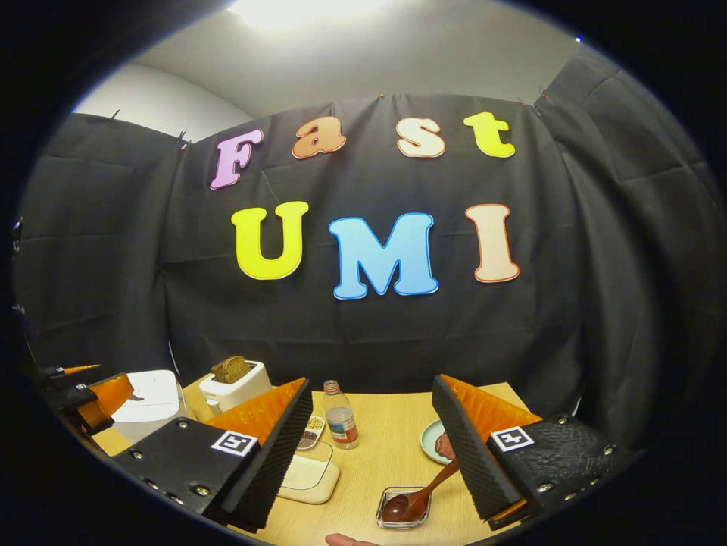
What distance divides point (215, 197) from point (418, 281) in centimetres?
93.3

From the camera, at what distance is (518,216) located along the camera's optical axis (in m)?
0.727

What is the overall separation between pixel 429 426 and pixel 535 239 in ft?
2.478

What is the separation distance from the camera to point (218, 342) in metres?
0.867

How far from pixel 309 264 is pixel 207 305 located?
50.8cm

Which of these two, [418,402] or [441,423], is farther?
[418,402]

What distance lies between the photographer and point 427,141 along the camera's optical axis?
81.2 centimetres

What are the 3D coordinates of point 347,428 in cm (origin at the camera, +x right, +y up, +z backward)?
(-3.8, -37.1, -42.0)

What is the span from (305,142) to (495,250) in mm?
884

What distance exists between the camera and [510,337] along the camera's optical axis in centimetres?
69.8

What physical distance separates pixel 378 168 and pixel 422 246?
366 mm

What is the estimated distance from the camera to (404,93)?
84.5 cm

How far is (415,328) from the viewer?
2.515 feet

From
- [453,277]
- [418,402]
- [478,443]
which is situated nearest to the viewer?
[478,443]

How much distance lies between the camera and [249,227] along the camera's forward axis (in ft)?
2.867

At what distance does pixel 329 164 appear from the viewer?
2.802 ft

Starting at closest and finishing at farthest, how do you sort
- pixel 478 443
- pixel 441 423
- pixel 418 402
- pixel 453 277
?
pixel 478 443 < pixel 441 423 < pixel 418 402 < pixel 453 277

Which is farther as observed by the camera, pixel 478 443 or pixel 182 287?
pixel 182 287

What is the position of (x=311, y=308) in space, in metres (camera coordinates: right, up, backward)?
(-0.181, -0.138, -0.828)

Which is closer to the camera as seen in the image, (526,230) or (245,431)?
(245,431)

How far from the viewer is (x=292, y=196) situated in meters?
0.864

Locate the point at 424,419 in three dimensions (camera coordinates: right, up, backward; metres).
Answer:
(0.157, -0.436, -0.520)

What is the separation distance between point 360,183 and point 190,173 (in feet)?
2.795
